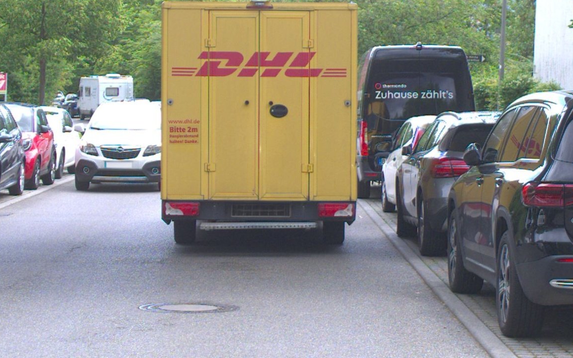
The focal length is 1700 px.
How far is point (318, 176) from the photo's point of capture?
17620 millimetres

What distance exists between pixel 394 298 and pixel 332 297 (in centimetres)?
51

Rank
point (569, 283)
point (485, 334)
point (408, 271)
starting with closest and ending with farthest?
point (569, 283), point (485, 334), point (408, 271)

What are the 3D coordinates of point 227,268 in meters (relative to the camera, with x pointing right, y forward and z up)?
(-0.58, 16.80, -0.88)

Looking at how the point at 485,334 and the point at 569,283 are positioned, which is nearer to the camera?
the point at 569,283

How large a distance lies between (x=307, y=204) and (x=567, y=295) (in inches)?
287

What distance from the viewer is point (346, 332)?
39.3ft

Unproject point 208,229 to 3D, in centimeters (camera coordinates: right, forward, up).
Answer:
(-81, 1767, -53)

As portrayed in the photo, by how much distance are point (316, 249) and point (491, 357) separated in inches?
326

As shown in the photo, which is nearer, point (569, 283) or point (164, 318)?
point (569, 283)

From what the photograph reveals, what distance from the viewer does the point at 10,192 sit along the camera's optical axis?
26216 millimetres

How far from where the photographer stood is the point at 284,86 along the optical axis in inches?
693

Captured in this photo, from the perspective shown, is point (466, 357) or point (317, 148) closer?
point (466, 357)

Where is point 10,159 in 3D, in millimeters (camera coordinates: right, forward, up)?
(-4246, 26029, 294)

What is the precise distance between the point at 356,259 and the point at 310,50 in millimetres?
2231

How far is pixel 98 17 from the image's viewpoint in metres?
40.0

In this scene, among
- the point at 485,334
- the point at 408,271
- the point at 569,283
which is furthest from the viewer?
the point at 408,271

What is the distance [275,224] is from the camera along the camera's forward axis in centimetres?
1765

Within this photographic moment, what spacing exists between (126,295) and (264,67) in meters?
4.14

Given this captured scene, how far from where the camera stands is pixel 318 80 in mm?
17577

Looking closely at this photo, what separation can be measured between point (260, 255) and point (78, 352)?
7.65m

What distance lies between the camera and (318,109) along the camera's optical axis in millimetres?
17588

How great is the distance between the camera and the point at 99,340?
11464 millimetres
